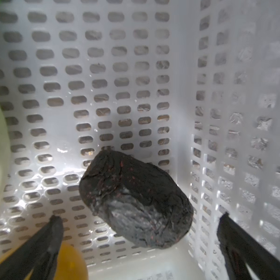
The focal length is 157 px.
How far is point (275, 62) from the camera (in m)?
0.067
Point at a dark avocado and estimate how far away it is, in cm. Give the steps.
Pixel: (135, 201)
Opposite edges: (86, 168), (187, 232)
Size in the image = √((187 − 86)² + (232 − 168)²) = 120 px
Physical size ≈ 8.3 cm
Distance = focal length × physical size / size in the image = 157 × 8.3 / 120 = 10.9 cm
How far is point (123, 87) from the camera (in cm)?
11.5
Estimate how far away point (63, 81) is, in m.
0.107
